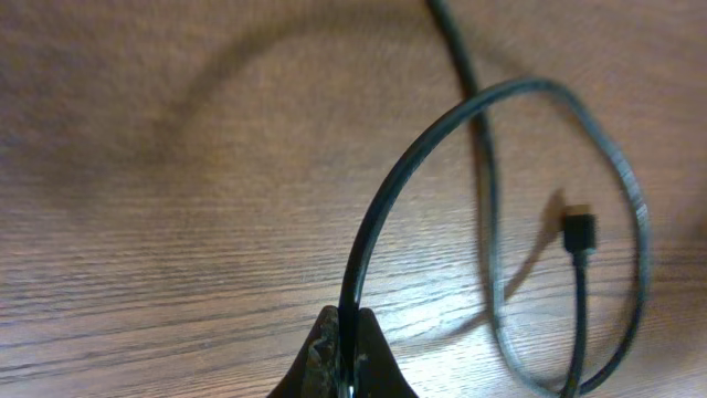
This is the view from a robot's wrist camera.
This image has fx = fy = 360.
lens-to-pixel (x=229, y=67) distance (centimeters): 12.6
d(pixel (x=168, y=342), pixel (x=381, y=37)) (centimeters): 14.3
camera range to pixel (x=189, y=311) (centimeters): 13.2
